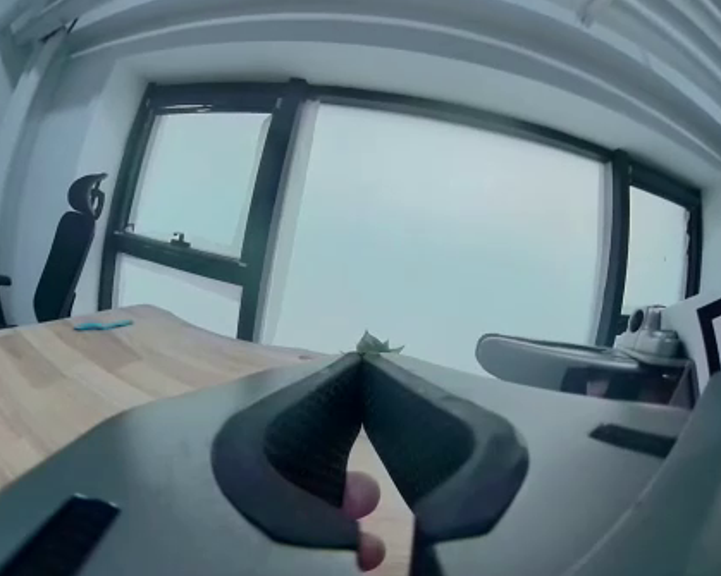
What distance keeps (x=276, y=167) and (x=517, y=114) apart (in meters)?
1.09

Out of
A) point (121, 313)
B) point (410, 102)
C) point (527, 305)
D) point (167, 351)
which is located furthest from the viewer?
point (527, 305)

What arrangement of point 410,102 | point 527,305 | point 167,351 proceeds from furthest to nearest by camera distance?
point 527,305, point 410,102, point 167,351

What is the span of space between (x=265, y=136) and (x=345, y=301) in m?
0.81

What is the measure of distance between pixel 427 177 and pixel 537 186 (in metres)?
0.53

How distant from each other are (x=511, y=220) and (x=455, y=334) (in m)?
0.56

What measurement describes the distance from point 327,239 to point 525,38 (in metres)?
1.18

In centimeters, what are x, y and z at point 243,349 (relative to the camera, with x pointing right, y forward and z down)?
(-32.8, 71.0, 18.5)

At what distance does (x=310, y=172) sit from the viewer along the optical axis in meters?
1.04

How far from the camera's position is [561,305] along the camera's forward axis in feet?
3.50

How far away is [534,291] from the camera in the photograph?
3.490ft

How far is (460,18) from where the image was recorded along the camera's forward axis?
0.60 m

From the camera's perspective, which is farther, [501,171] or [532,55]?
[501,171]

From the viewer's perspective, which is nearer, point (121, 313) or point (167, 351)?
point (167, 351)

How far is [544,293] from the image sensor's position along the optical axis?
1063 millimetres

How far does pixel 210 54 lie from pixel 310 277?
1.07m

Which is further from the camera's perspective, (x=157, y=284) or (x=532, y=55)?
(x=157, y=284)

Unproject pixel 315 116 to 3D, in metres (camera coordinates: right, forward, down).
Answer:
(-0.204, 0.990, -0.769)

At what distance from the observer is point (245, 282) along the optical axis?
101.6 centimetres

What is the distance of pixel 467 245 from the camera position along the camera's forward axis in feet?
3.44

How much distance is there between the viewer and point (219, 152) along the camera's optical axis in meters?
1.01

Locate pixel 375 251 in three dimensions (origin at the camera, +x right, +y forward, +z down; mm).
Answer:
(65, 1071, -149)

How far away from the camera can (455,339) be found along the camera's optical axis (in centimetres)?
110.6
